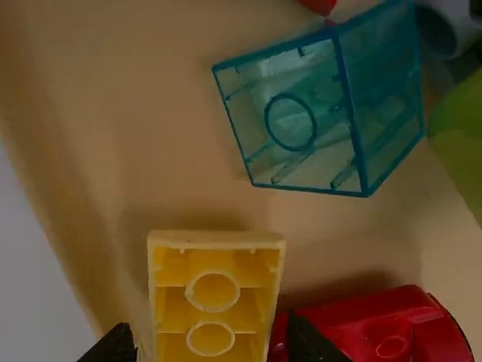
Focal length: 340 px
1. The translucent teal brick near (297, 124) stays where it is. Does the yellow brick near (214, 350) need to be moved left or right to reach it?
Right.
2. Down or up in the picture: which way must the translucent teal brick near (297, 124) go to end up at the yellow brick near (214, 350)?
Down.
